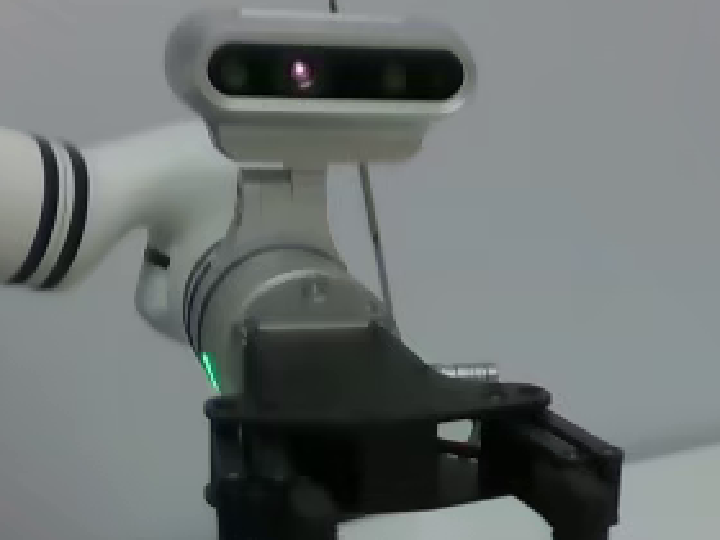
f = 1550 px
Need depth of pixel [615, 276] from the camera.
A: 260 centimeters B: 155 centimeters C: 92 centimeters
C: 92 centimeters

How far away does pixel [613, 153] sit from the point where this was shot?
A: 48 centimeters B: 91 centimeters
B: 91 centimeters

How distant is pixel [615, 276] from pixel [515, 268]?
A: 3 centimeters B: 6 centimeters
B: 6 centimeters

